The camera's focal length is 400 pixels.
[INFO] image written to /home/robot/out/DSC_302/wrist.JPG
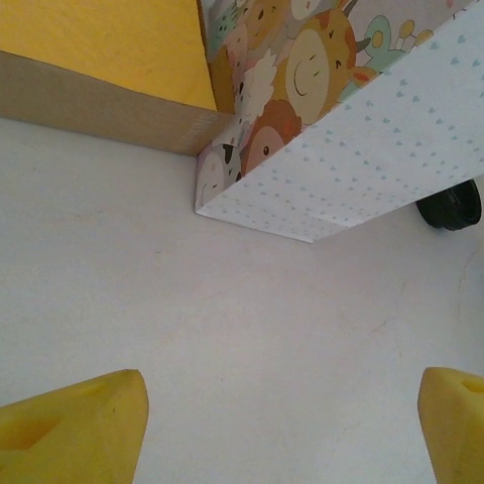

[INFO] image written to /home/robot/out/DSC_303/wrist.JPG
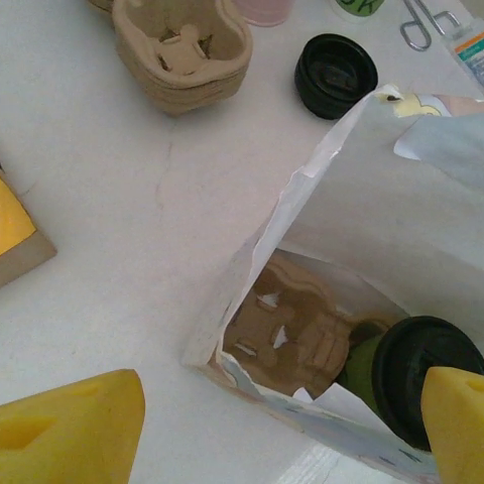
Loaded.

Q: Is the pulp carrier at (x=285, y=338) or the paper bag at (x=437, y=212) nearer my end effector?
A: paper bag
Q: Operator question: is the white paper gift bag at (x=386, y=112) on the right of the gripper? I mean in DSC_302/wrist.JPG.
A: Yes
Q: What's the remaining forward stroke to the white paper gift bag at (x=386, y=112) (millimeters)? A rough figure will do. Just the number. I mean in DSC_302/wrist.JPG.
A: 125
